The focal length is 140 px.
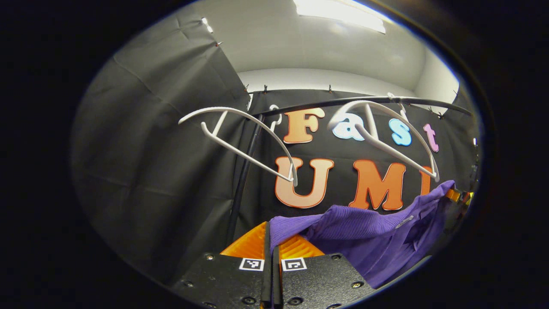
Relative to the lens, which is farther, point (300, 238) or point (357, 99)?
point (357, 99)

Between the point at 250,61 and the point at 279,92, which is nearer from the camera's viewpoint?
the point at 279,92

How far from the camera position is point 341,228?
110mm

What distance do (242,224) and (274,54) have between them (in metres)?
2.436

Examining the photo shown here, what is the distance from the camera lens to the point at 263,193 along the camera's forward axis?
2.564 ft

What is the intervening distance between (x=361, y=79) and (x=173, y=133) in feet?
8.334

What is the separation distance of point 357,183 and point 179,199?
2.868 ft

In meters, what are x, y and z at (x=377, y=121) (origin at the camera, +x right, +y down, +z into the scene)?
(0.711, -0.276, 0.718)

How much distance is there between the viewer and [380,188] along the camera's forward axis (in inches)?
21.82

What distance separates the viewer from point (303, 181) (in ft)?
2.359

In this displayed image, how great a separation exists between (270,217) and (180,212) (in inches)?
18.69

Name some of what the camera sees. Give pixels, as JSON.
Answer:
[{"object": "black rail", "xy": [343, 102]}, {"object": "purple garment", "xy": [368, 240]}]

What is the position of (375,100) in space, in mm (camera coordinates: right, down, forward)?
(230, -145, 224)

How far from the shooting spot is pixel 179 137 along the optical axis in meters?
0.504

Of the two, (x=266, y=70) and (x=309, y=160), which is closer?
(x=309, y=160)

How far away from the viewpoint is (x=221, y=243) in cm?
62.0

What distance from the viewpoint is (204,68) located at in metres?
0.555

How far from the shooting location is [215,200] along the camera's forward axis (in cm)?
70.9
